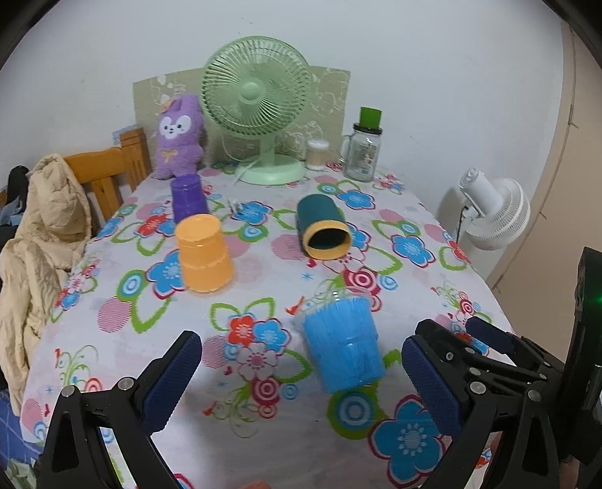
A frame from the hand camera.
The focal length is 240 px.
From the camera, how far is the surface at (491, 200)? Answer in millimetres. Looks like 587 millimetres.
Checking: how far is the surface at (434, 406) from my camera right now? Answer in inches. 2.6 inches, roughly.
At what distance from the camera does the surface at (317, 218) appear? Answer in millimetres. Approximately 323 millimetres.
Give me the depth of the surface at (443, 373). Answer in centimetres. The depth is 6.9 centimetres.
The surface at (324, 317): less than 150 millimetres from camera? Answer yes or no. no
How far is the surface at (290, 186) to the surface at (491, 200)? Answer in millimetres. I'd say 640 millimetres.
